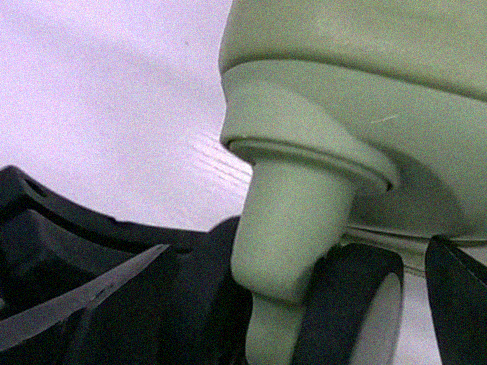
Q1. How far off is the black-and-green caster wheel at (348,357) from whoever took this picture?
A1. approximately 11.6cm

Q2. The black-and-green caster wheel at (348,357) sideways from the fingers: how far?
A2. right: 1.2cm

